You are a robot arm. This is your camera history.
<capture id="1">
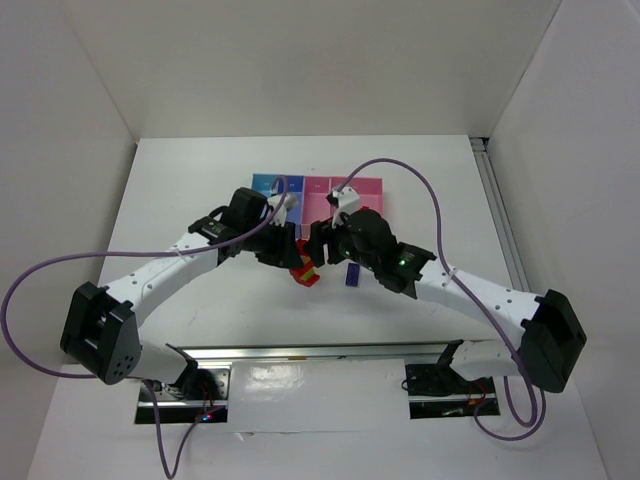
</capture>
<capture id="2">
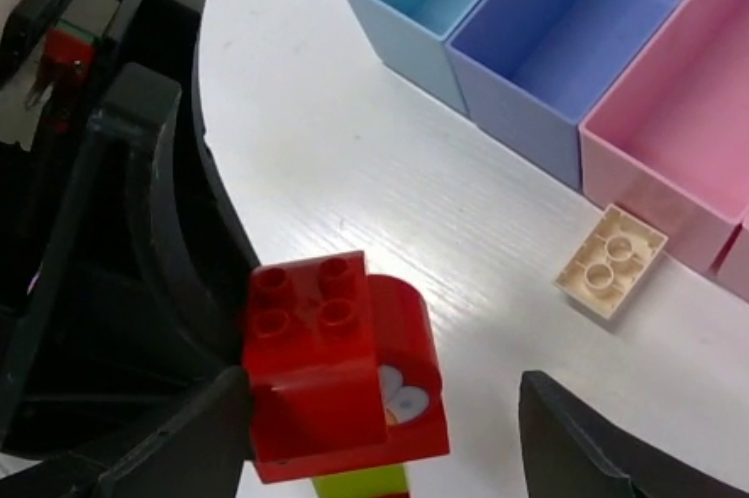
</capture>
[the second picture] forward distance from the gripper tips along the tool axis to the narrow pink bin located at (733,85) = 0.215 metres.
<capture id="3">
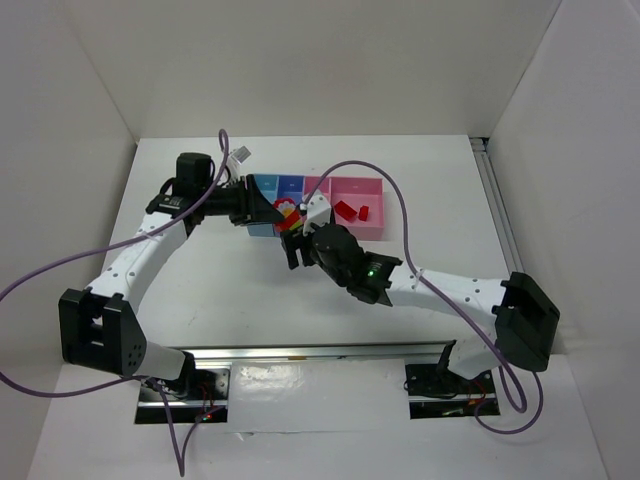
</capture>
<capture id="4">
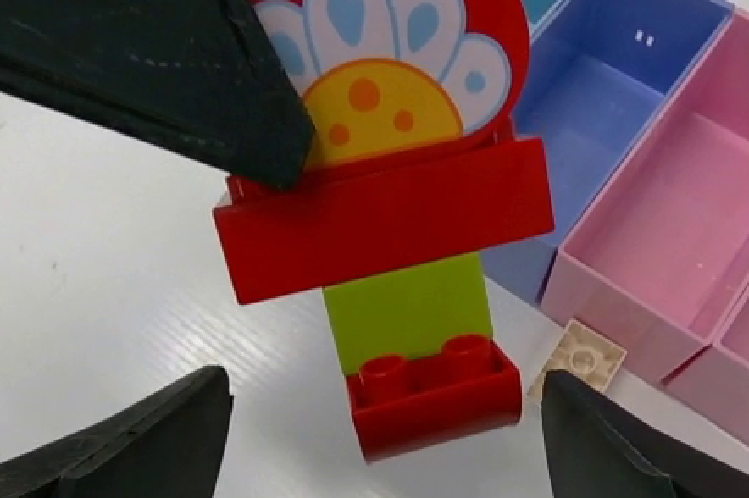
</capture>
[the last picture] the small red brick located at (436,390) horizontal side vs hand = Right.
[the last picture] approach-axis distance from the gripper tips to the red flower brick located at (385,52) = 0.028 metres.
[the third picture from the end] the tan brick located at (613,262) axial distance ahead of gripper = 0.131 metres.
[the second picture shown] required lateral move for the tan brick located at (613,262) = Right.
